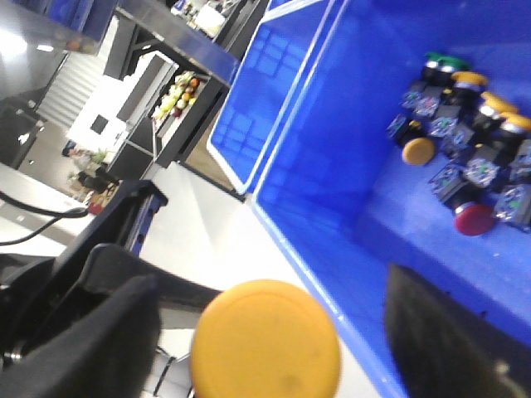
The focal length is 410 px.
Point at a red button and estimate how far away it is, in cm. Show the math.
Location: (474, 220)
Edge pixels: (474, 204), (474, 235)
Size in the image = 235 - 204 = 31 px
True size: about 3.2 cm
Distance = focal length * true size / size in the image = 410 * 3.2 / 31 = 42.3 cm
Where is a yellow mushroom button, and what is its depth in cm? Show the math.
Location: (266, 343)
Edge pixels: (193, 339), (337, 339)
Size in the image = 337 - 193 = 144 px
True size: about 3.7 cm
Distance = focal length * true size / size in the image = 410 * 3.7 / 144 = 10.5 cm
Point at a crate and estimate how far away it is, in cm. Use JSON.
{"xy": [347, 211], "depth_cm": 59.7}
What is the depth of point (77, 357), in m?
0.074
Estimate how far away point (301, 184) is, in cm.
56.3
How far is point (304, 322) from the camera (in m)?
0.105
